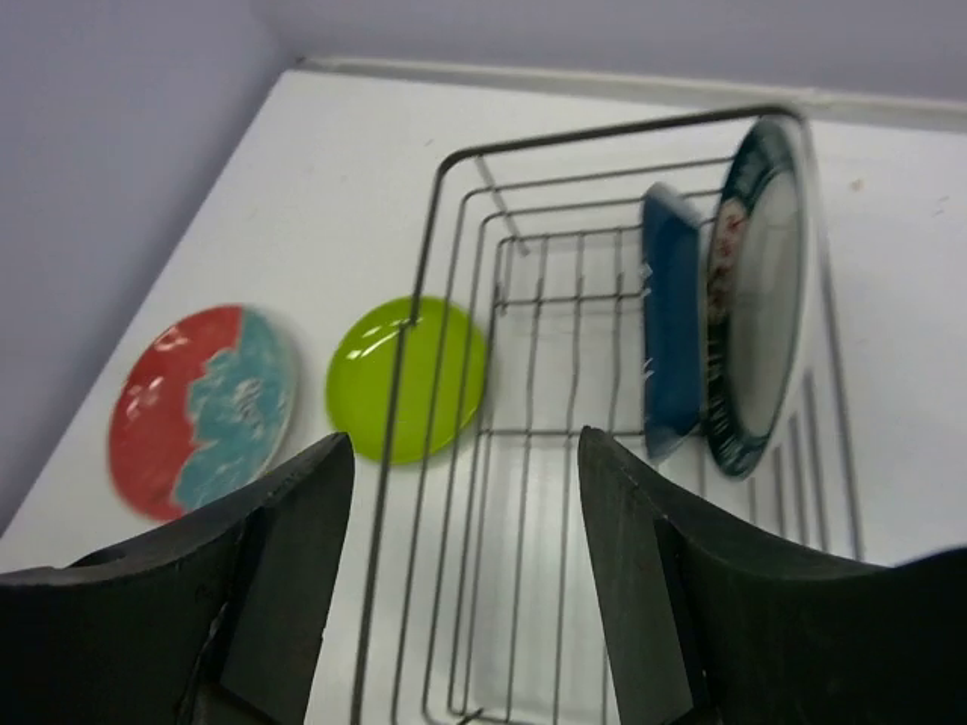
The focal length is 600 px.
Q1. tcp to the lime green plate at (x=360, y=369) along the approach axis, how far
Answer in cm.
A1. I'd say 25.6 centimeters.

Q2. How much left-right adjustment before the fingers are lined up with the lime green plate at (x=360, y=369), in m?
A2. 0.104 meters to the left, more or less.

